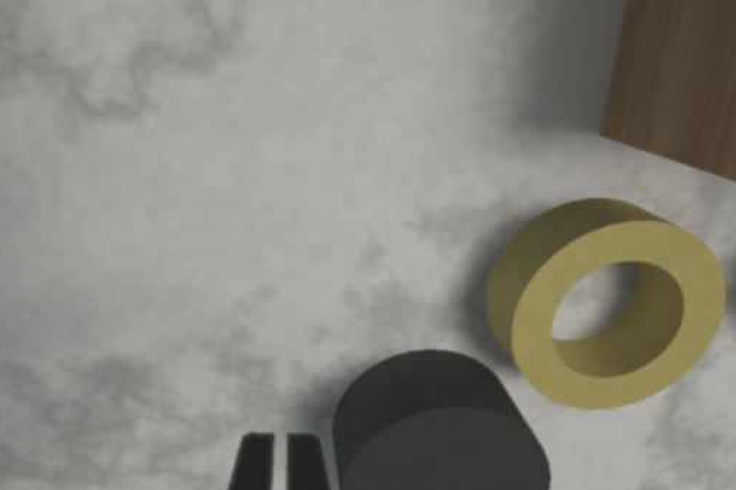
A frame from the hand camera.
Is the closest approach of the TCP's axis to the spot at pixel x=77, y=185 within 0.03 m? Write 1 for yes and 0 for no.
0
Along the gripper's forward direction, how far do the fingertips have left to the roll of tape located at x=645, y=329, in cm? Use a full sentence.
Ignoring sideways offset, the roll of tape located at x=645, y=329 is ahead of the fingertips along the tool axis by 5.9 cm.
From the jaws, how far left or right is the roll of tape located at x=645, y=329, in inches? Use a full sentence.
Lining my fingers up with the roll of tape located at x=645, y=329 takes a sideways move of 3.7 in to the right.
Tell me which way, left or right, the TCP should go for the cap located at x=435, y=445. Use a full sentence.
To reach the cap located at x=435, y=445, the hand has to go right.
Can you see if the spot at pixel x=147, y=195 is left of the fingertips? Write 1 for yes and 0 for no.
1
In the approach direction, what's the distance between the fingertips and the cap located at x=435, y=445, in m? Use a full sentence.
The along-axis distance from the fingertips to the cap located at x=435, y=445 works out to 0.041 m.
